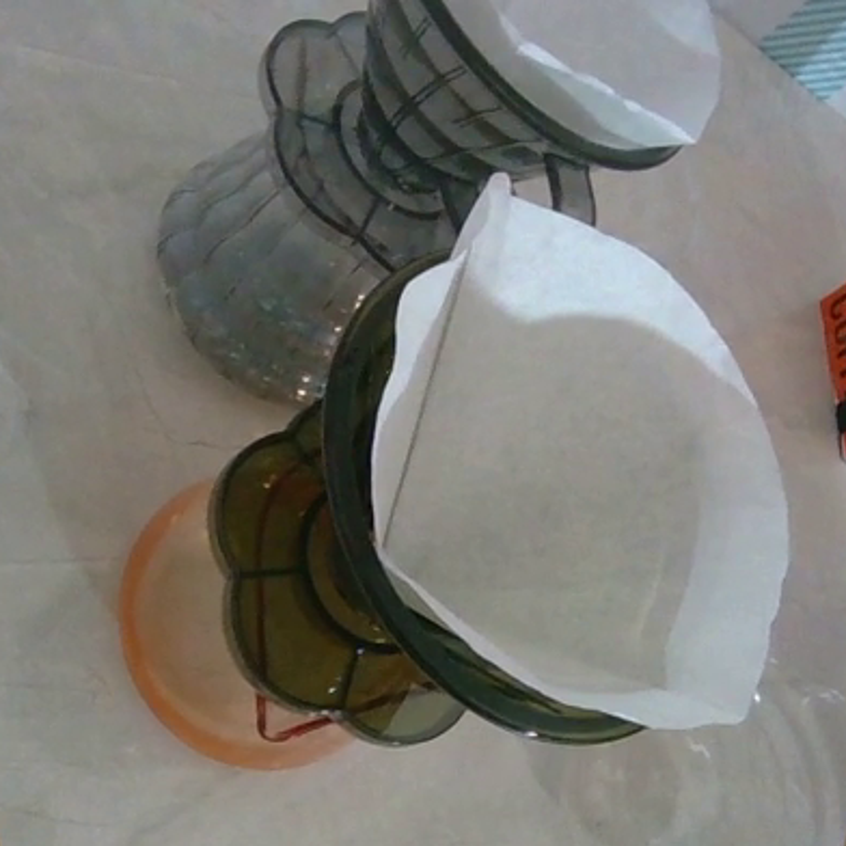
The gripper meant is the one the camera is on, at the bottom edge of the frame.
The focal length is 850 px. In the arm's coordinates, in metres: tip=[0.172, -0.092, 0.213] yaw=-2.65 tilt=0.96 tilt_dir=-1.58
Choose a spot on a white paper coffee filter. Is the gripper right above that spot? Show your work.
White paper coffee filter: at (577, 475)
Going straight down, the gripper lands at: (36, 833)
Offset right in the picture ≈ 0.085 m
Offset up in the picture ≈ 0.083 m
Picture right, in the arm's axes = (cos(yaw), sin(yaw)) = (cos(-2.65), sin(-2.65)) = (-0.882, -0.472)
Picture up, in the arm's axes = (-sin(yaw), cos(yaw)) = (0.472, -0.882)
Move = offset right * picture right + offset up * picture up = 0.085 * (-0.882, -0.472) + 0.083 * (0.472, -0.882) = (-0.036, -0.113) m
Goal = tip + move = (0.172, -0.092) + (-0.036, -0.113) = (0.136, -0.205) m
Distance to move = sqrt((-0.036)^2 + (-0.113)^2) = 0.119 m
Lined up (within 0.02 m)? 0.119 >= 0.02, so no
